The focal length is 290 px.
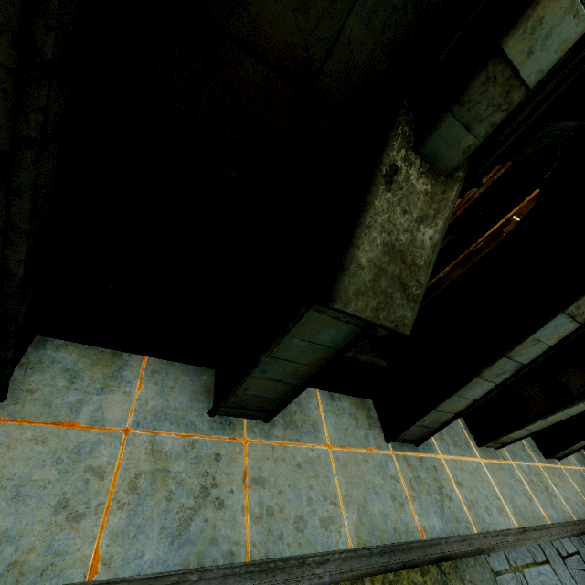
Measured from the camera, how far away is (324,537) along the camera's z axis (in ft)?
9.21

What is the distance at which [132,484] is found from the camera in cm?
229

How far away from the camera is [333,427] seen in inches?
149

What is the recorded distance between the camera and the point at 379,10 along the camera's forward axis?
5.20 feet

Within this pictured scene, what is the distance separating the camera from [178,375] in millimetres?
3115

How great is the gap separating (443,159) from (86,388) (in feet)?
11.0

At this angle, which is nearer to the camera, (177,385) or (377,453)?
(177,385)

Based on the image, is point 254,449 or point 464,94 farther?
point 254,449

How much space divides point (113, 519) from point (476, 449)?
18.6 feet

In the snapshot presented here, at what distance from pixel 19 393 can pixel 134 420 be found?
87 cm

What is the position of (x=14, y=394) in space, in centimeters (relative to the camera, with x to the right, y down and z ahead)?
(-216, 79, 227)

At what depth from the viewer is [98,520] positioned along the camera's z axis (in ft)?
6.75

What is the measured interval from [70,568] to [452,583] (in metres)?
4.14

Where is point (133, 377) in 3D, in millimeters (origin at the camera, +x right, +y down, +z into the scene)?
(-1543, 831, 2846)

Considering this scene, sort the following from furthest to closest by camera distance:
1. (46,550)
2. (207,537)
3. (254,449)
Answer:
1. (254,449)
2. (207,537)
3. (46,550)

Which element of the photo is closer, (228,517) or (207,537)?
(207,537)

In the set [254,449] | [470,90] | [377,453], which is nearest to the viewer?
[470,90]

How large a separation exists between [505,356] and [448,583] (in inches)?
111

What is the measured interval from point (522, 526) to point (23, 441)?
21.2ft

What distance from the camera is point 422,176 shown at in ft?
6.33

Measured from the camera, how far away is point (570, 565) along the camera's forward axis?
4934 mm

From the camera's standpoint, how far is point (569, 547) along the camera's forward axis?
524 cm

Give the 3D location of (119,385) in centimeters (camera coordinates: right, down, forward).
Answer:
(-162, 87, 273)
